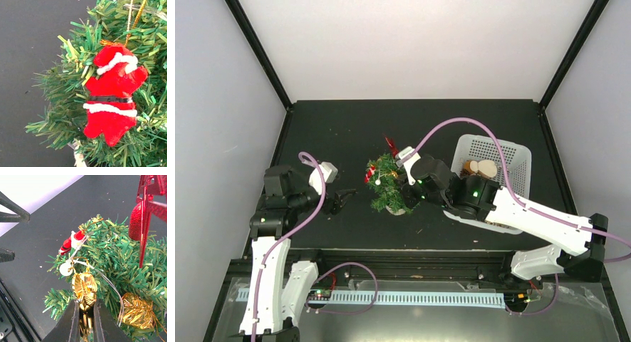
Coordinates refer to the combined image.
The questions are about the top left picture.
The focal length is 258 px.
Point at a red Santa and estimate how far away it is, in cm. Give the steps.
Position in the image: (112, 93)
Edges: (103, 134), (124, 46)
Span in the image = sqrt((124 - 103)^2 + (134 - 46)^2) = 90 px
True span ≈ 5.1 cm
Depth = focal length * true span / span in the image = 258 * 5.1 / 90 = 14.6 cm
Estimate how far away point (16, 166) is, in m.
0.361
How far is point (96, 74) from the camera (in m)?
0.157
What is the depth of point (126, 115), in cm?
14.0
